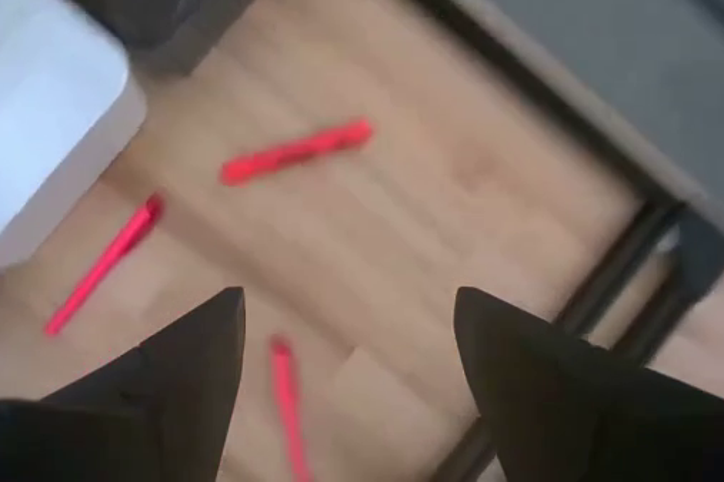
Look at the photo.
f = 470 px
(1) How much should the end effector move right or left, up or down, and forward or back to get to the pink-red marker at 280,351, in inches? Format: JSON Count left and down and forward as positive.
Solution: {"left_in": 1.4, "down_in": 6.6, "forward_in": 8.6}
(2) The red marker at 147,216 closer than 20 inches to the fingertips? Format: JSON
Solution: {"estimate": true}
